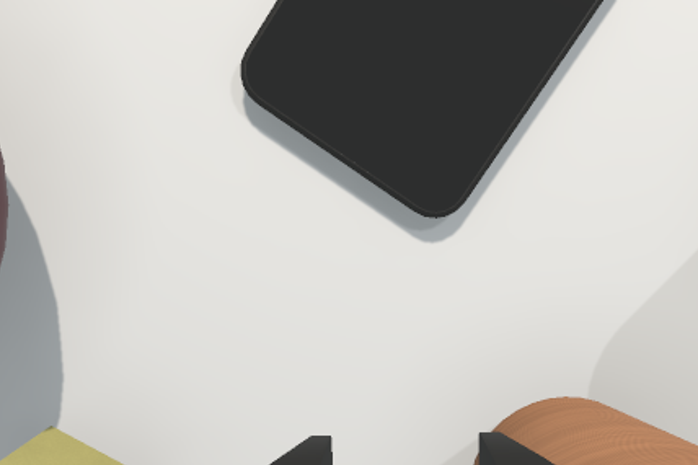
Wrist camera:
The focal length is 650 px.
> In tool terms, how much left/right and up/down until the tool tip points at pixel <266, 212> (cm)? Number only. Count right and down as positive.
[-4.1, -4.7]
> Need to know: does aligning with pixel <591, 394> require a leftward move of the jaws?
no
